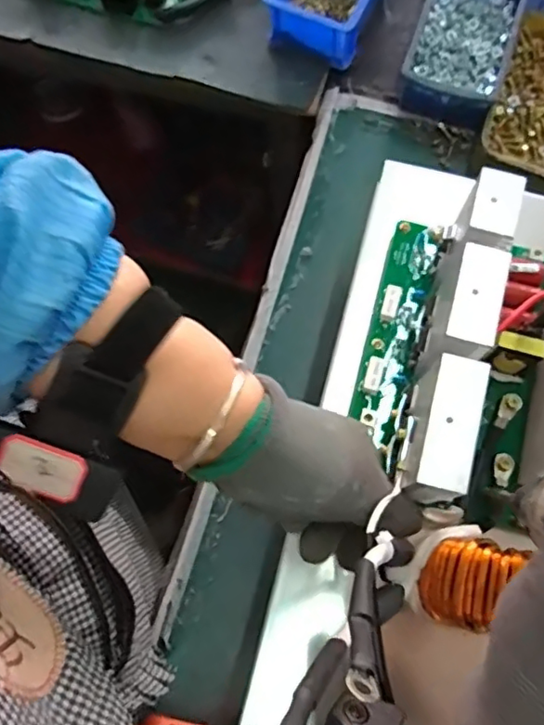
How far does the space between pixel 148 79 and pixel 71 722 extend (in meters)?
0.608

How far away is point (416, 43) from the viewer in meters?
0.591

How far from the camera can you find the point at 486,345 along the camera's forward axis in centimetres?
30.6

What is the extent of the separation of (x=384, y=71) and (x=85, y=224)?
1.662 ft

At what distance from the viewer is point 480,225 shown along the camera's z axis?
0.326 metres

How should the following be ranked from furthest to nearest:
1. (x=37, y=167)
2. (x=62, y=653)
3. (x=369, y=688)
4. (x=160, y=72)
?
(x=160, y=72) → (x=62, y=653) → (x=37, y=167) → (x=369, y=688)

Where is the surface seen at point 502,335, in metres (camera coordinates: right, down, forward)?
(0.142, -0.016, 0.357)

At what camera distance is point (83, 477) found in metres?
0.273

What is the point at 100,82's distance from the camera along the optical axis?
684mm

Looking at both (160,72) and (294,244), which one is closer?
(294,244)

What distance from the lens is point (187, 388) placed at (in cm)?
26.4

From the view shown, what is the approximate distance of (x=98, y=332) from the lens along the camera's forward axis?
251 mm

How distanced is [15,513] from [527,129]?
56.5cm

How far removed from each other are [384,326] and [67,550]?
0.247 meters

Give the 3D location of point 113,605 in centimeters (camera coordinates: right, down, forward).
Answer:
(-10.1, 15.6, 37.3)

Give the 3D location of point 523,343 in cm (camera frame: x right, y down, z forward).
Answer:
(15.4, -1.1, 35.5)

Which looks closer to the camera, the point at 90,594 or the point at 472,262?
the point at 472,262

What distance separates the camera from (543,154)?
0.575m

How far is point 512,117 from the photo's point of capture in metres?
0.587

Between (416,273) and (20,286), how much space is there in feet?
0.893

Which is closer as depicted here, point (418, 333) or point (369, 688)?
point (369, 688)

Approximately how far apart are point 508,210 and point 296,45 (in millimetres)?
412

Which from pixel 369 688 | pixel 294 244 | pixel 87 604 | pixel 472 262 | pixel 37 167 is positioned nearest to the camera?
pixel 369 688
